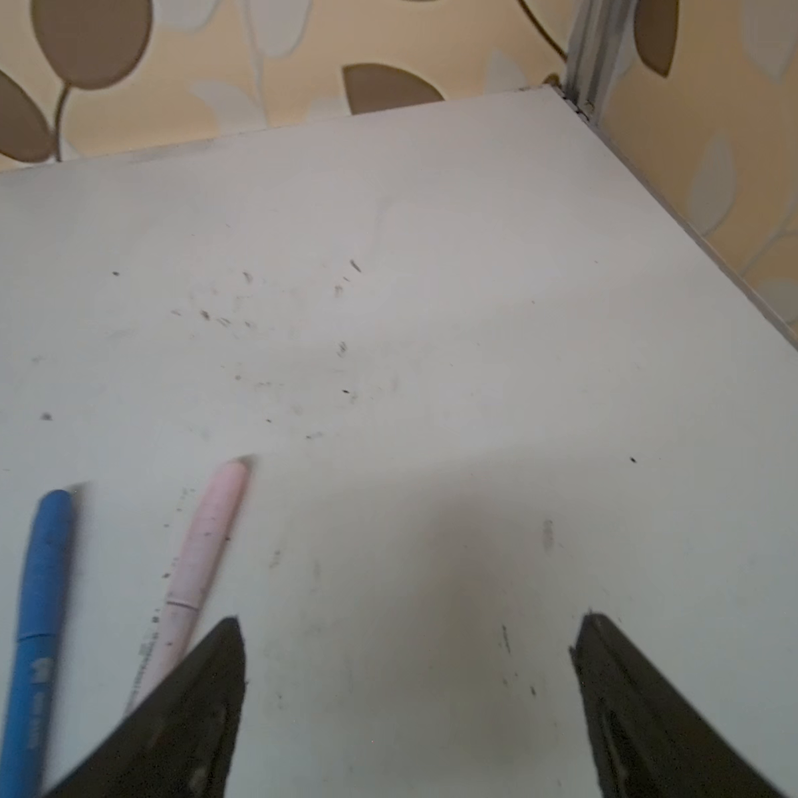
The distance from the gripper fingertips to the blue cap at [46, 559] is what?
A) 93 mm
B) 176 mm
B
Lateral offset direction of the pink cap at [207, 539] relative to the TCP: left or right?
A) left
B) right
A
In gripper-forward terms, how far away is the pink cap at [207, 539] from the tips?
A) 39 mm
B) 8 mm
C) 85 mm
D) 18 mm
C
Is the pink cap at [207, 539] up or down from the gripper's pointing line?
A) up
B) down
B
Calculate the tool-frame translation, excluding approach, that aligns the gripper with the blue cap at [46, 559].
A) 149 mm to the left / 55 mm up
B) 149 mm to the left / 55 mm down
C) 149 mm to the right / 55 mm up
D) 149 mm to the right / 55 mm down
B
